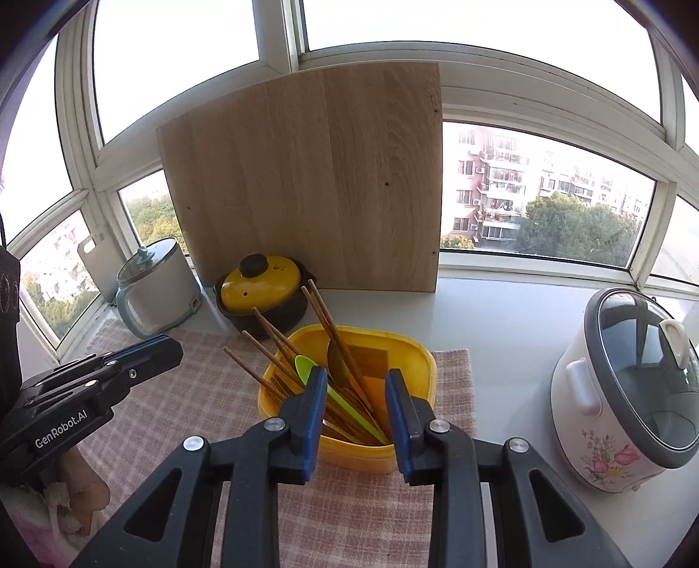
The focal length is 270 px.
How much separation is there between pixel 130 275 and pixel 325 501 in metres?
0.538

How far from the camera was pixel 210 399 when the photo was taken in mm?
363

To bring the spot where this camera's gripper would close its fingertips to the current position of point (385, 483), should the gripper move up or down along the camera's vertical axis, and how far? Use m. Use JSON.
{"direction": "down", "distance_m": 0.171}

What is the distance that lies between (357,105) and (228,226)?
339 mm

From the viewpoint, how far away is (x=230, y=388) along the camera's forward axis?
37.9 cm

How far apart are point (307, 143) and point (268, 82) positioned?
0.134 m

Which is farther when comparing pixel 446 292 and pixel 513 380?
pixel 446 292

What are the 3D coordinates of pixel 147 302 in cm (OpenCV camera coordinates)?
(-41.8, -0.4, 43.2)

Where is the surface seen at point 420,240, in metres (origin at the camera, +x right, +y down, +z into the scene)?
(0.118, -0.110, 0.445)

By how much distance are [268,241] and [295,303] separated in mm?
157

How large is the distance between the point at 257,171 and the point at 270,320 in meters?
0.261

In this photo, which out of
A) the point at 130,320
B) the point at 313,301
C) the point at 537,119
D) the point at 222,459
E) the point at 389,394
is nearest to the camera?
the point at 222,459

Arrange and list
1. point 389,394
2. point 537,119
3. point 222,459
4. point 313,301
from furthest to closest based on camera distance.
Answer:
point 537,119
point 313,301
point 389,394
point 222,459

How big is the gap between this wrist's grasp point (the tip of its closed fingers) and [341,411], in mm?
142

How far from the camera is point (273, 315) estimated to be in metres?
0.405

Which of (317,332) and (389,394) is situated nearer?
(389,394)

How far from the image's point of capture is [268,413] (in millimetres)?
203

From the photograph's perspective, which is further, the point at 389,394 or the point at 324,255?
the point at 324,255

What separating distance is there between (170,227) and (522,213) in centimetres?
92.5

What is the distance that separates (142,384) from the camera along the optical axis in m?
0.386

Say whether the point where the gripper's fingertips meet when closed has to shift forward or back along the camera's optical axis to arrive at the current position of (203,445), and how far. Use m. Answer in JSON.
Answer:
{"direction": "back", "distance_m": 0.066}

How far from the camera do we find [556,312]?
423 millimetres

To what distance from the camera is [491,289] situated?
1.628 feet

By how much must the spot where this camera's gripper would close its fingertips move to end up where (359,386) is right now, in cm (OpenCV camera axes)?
(0.7, 4.8, 13.8)

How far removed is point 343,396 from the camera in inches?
10.40

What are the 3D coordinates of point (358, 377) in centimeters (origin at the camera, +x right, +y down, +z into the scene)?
(0.7, 7.3, 26.1)

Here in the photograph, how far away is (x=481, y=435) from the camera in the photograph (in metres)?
0.286
